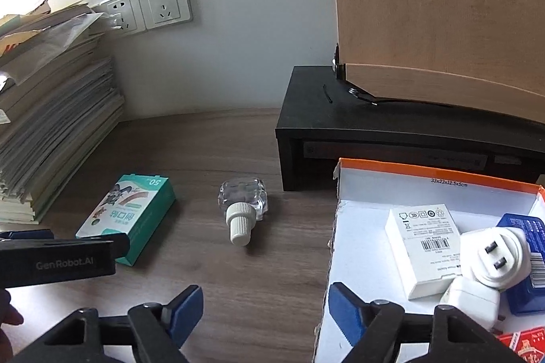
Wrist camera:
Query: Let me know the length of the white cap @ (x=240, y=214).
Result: 4.0 cm
